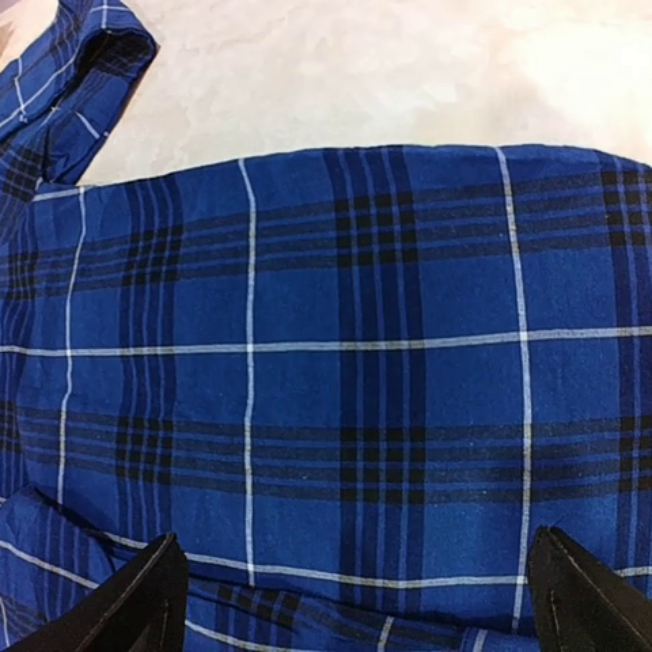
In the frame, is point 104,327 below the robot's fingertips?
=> No.
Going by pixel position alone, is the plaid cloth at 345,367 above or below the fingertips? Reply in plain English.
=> In the image, the plaid cloth at 345,367 is above the fingertips.
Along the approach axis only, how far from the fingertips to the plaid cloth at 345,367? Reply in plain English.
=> About 11.6 cm.
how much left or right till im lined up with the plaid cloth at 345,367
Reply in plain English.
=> Around 0.4 cm to the left.
